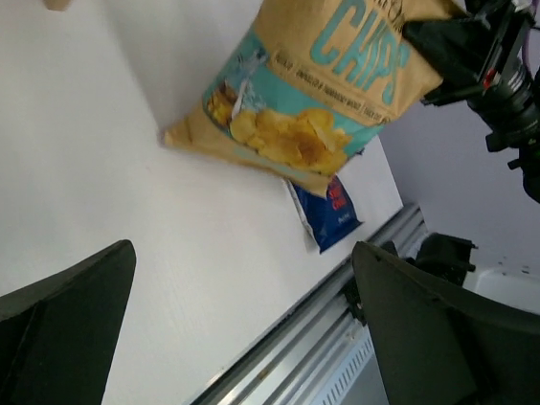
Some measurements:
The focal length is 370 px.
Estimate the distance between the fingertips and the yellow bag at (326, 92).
215 mm
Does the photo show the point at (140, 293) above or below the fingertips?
below
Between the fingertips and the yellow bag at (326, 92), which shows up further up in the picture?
the yellow bag at (326, 92)
